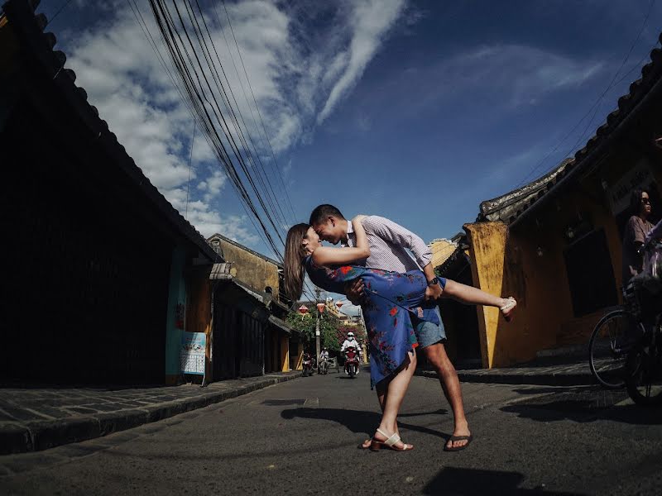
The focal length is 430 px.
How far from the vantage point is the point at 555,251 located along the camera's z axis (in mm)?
10207

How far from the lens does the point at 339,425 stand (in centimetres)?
364

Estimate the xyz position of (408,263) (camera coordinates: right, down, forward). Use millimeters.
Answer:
(543, 107, 3047)

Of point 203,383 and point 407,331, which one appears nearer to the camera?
point 407,331

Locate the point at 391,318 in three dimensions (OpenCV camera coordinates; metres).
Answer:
(0.38, 0.45, 2.74)

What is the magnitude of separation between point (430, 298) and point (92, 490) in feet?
6.81

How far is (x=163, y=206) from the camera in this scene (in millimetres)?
7221

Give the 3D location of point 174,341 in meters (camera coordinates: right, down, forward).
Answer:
(-3.36, 2.01, 9.33)

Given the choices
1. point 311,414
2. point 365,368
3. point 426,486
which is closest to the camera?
point 426,486

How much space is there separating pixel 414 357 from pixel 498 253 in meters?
8.16

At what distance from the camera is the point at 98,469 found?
2313 millimetres

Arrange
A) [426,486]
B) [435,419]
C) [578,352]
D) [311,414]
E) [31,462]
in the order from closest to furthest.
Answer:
1. [426,486]
2. [31,462]
3. [435,419]
4. [311,414]
5. [578,352]

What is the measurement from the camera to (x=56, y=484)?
6.43 ft

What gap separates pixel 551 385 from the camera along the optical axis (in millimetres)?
5322

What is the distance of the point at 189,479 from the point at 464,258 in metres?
10.4

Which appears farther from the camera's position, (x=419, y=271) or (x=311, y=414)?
(x=311, y=414)

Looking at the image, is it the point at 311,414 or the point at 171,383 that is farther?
the point at 171,383

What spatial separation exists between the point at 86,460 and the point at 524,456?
2392 mm

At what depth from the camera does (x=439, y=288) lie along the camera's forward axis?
2.86 metres

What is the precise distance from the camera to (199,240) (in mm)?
9394

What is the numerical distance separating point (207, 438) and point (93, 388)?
3348mm

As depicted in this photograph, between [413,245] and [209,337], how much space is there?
889 centimetres

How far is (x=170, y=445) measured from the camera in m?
3.06
